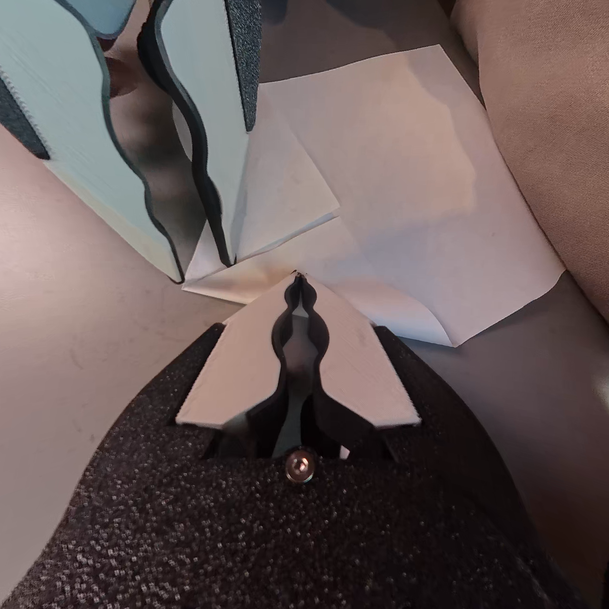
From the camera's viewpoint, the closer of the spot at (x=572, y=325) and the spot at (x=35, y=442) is the spot at (x=35, y=442).
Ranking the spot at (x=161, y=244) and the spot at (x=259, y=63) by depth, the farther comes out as the spot at (x=259, y=63).
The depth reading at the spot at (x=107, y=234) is 14.0 cm.
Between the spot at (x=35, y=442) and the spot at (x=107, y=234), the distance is 10.4 cm.
